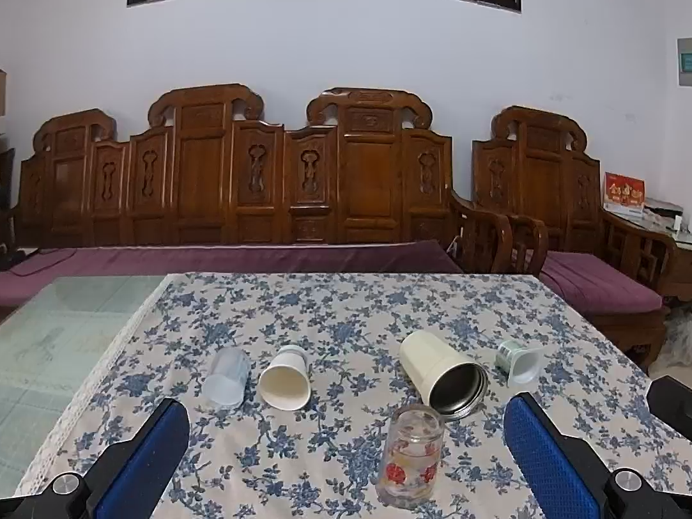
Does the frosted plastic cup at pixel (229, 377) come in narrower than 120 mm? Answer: Yes.
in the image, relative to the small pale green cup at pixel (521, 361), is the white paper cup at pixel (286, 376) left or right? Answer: left
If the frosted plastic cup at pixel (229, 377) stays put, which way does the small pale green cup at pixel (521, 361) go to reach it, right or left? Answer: left
